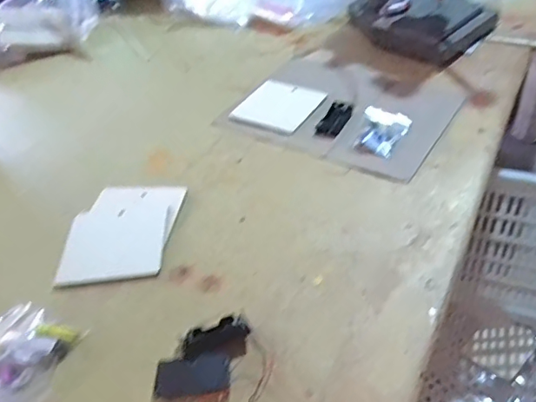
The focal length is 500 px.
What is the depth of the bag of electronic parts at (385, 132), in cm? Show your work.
Edges: (389, 111), (375, 156)
Physical size ≈ 5.7 cm
Size in pixels = √((389 − 375)² + (156 − 111)²) = 47 px
Depth = focal length × physical size ÷ size in pixels = 500 × 5.7 ÷ 47 = 60.6 cm
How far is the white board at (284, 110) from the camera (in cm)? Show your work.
Edges: (228, 117), (327, 93)
Physical size ≈ 13.8 cm
Size in pixels = √((327 − 228)² + (117 − 93)²) = 102 px
Depth = focal length × physical size ÷ size in pixels = 500 × 13.8 ÷ 102 = 67.6 cm
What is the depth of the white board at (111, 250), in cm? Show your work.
Edges: (54, 286), (168, 207)
Physical size ≈ 14.2 cm
Size in pixels = √((168 − 54)² + (286 − 207)²) = 139 px
Depth = focal length × physical size ÷ size in pixels = 500 × 14.2 ÷ 139 = 51.1 cm
